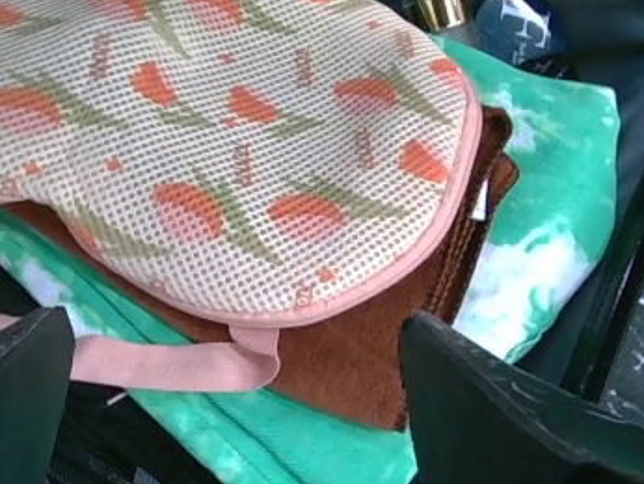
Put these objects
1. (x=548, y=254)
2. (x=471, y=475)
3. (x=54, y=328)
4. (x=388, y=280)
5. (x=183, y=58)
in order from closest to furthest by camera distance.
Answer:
(x=471, y=475), (x=54, y=328), (x=388, y=280), (x=183, y=58), (x=548, y=254)

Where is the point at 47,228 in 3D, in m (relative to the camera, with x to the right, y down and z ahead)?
(-0.114, -0.006, 0.292)

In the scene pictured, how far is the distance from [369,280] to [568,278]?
12.1 centimetres

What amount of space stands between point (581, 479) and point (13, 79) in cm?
26.0

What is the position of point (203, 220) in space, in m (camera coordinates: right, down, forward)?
(-0.046, -0.008, 0.275)

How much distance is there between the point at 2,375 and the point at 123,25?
22.4 centimetres

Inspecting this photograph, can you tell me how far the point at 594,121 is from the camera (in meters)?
0.375

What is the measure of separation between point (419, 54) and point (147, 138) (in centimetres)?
13.1

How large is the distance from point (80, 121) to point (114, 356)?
0.094 meters

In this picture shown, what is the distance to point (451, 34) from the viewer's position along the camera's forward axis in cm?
42.0

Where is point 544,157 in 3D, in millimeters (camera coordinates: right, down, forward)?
(107, -41, 365)

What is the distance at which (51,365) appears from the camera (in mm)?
132

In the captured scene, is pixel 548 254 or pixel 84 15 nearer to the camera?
pixel 84 15

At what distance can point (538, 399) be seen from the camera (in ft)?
0.328

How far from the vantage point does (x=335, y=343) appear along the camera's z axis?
11.86 inches

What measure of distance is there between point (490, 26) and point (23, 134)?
297 millimetres

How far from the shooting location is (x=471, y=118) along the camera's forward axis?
0.321 meters

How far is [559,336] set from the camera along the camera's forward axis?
35.2cm

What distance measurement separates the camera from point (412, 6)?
0.428m

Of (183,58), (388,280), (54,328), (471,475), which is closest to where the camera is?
(471,475)

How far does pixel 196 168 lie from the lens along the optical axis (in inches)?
11.18

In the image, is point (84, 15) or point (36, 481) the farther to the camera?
point (84, 15)

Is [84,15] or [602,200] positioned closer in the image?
[84,15]
